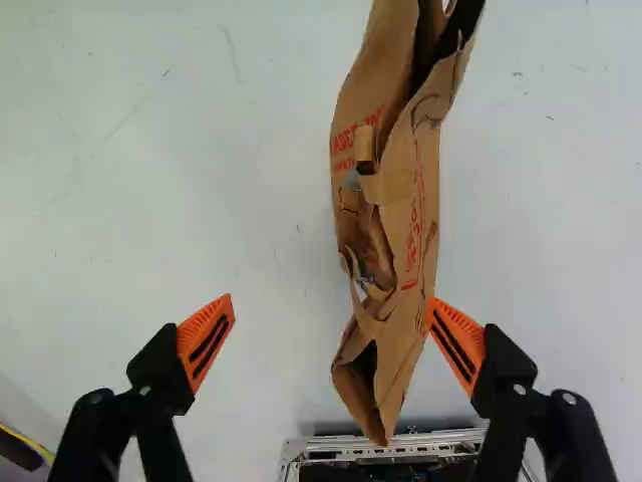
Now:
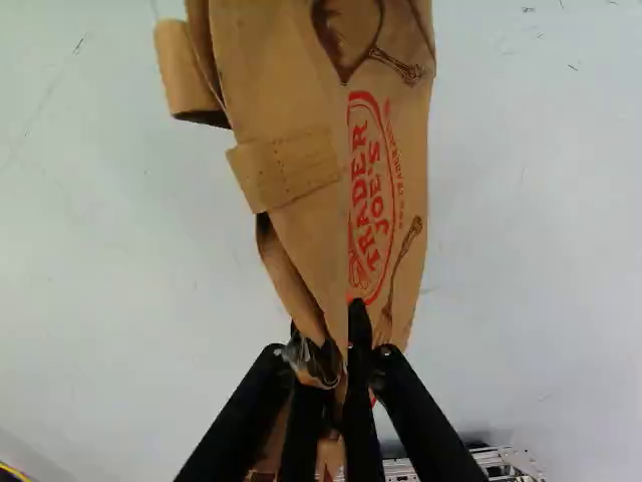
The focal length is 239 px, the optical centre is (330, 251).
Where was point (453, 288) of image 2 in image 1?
[450, 286]
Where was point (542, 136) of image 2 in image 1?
[524, 169]
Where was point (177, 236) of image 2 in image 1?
[227, 229]
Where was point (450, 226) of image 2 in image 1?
[450, 235]
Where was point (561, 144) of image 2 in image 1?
[539, 176]
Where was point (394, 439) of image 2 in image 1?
hidden
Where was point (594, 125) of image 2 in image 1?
[566, 162]
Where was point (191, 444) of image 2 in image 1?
[210, 415]
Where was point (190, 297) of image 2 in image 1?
[230, 281]
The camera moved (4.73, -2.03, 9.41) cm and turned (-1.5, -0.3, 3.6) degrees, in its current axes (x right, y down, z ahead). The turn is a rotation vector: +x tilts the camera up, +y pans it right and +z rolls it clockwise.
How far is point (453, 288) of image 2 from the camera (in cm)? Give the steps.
Match in image 1: (450, 286)
Lens distortion: small
Without the rotation = (450, 286) rotated by (1.5, 0.3, -3.6) degrees = (453, 272)
Disparity in y = 272 - 288 = -16 px
Pixels from centre = 272 - 251 = 21 px
Depth = (focal length * move down - pixels from centre * move ahead) / disparity = (239 * (-2.03) - 21 * 9.41) / (-16) = (-485.17 - 197.61) / (-16) = -682.78 / (-16) = 42.7 cm
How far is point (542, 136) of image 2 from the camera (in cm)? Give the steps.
Match in image 1: (524, 169)
Lens distortion: small
Without the rotation = (524, 169) rotated by (1.5, 0.3, -3.6) degrees = (522, 149)
Disparity in x = 522 - 542 = -20 px
Pixels from centre = 522 - 330 = 192 px
Depth = (focal length * move right - pixels from centre * move ahead) / disparity = (239 * 4.73 - 192 * 9.41) / (-20) = (1130.47 - 1806.72) / (-20) = -676.25 / (-20) = 33.8 cm
